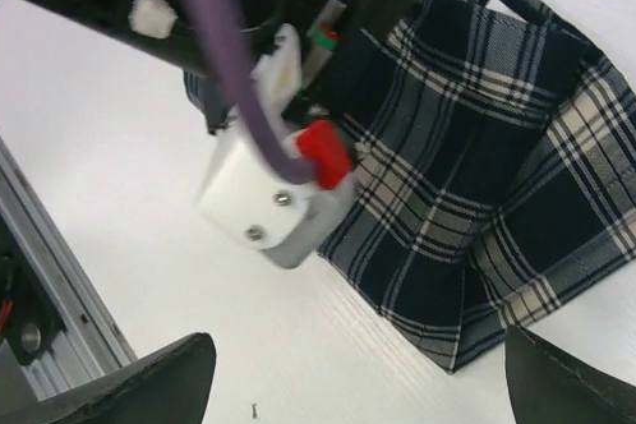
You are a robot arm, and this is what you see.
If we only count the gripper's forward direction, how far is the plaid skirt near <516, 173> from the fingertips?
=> 141 millimetres.
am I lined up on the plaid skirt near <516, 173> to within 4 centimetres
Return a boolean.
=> False
